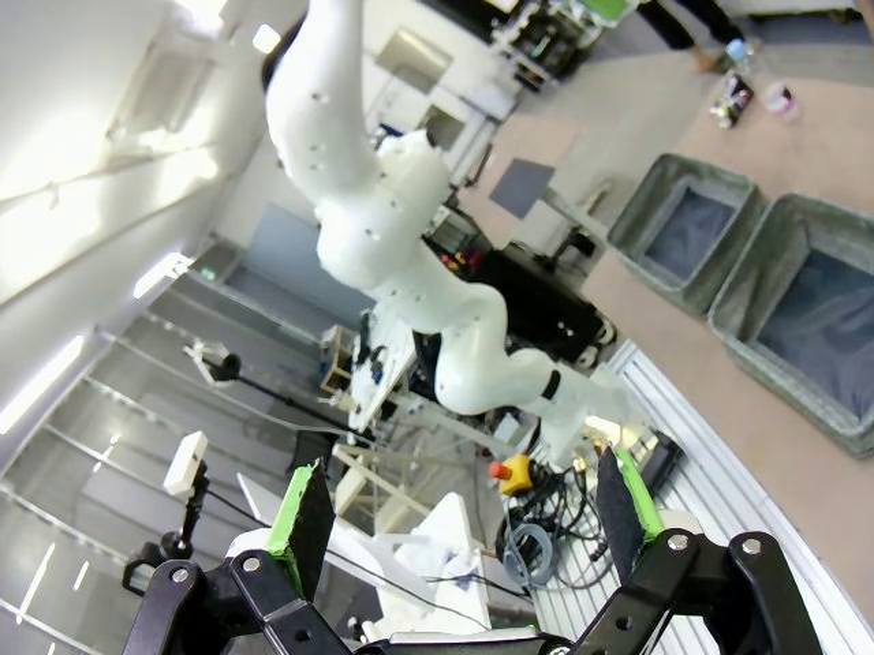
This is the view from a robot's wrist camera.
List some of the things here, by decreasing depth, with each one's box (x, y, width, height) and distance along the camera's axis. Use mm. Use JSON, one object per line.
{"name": "white table", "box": [348, 303, 67, 127], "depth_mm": 2536}
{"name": "white table", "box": [238, 474, 252, 165], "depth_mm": 1085}
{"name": "gray plastic bin", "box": [608, 154, 157, 163], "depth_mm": 808}
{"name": "clear plastic bottle", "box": [727, 40, 73, 81], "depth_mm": 631}
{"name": "gray plastic bin", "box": [709, 194, 165, 263], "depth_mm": 530}

